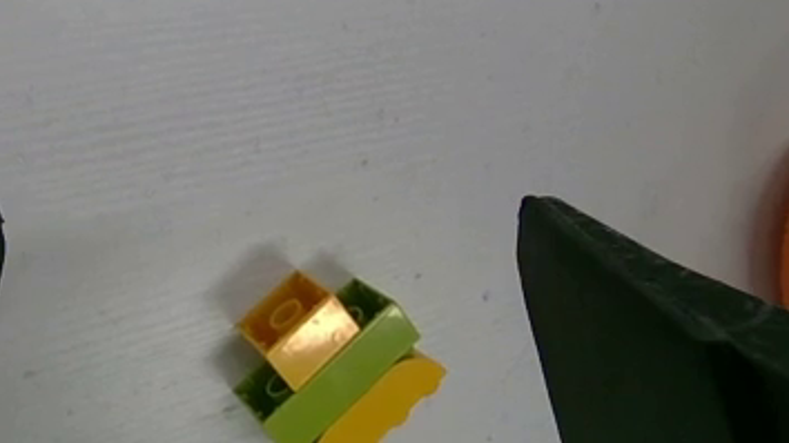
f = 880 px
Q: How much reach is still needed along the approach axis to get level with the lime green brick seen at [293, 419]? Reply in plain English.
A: Along the gripper's pointing direction, the lime green brick seen at [293, 419] lies ahead of the fingertips by 2.7 cm.
